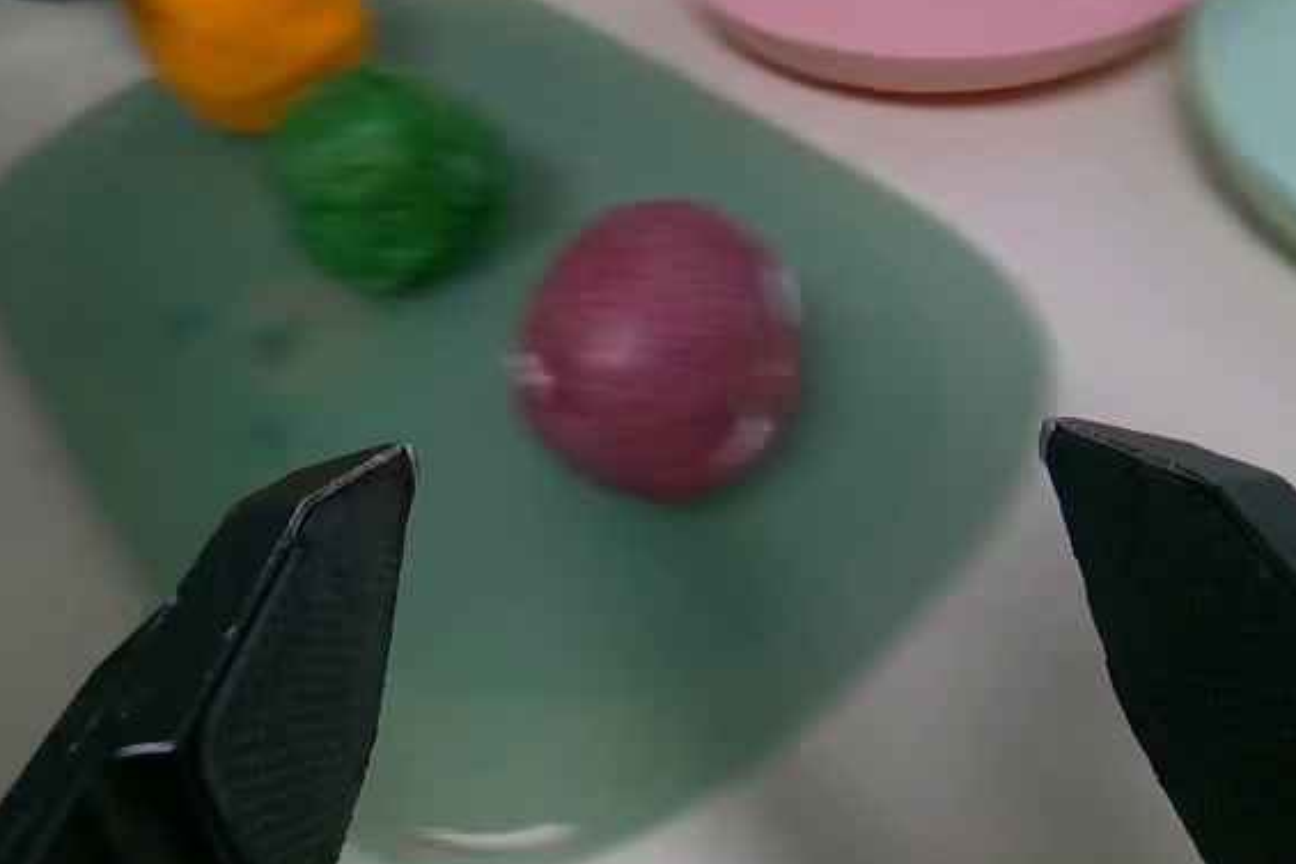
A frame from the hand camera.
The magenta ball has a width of 5.9 centimeters.
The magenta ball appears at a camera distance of 17.1 centimeters.
